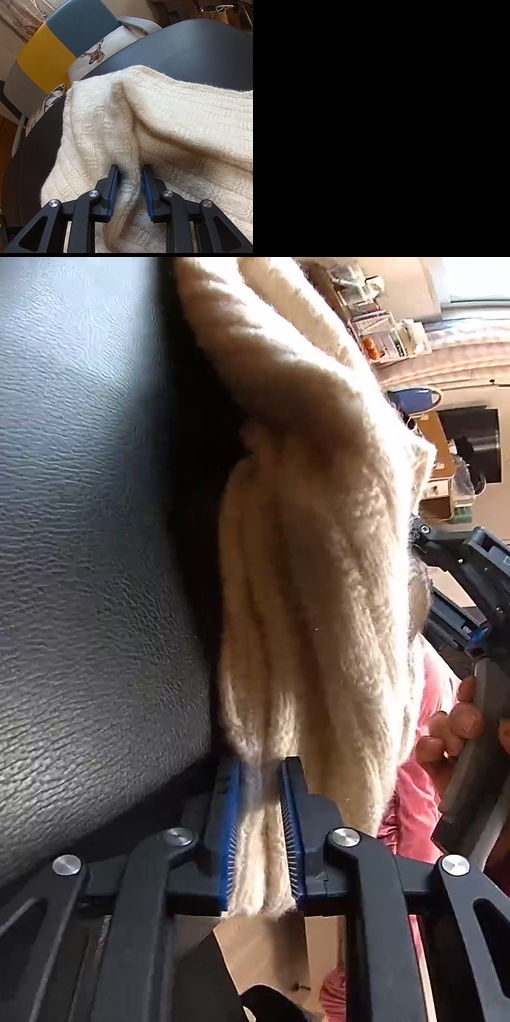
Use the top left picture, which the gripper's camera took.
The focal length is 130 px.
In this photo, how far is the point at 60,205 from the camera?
64 mm

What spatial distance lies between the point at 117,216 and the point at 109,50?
64.4 centimetres

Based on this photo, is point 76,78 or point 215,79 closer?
point 215,79

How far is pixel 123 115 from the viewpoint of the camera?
12.4cm

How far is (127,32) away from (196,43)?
44.0 cm

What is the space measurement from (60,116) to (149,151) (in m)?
0.303

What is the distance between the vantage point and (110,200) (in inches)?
2.91

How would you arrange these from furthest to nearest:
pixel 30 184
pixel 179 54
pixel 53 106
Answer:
pixel 53 106
pixel 30 184
pixel 179 54

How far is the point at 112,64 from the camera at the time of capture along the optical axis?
1.054ft

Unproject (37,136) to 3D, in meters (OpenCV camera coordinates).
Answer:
(-0.308, 0.030, 0.380)

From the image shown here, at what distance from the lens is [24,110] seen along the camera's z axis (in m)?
0.907

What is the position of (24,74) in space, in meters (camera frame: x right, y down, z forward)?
(-0.794, -0.411, 0.727)

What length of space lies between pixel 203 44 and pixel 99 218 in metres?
0.311

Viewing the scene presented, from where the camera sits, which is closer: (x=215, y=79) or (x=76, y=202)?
(x=76, y=202)

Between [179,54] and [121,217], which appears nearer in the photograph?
[121,217]

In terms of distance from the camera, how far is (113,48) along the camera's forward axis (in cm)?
54.8

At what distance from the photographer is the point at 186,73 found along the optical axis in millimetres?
181

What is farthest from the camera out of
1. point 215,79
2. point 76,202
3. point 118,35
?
point 118,35

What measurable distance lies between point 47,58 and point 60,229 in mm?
993

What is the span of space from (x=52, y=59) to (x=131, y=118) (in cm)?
91.8

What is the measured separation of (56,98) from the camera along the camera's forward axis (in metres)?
0.675

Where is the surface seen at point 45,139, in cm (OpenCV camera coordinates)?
(-23.4, 3.5, 32.7)

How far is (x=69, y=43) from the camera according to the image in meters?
0.680
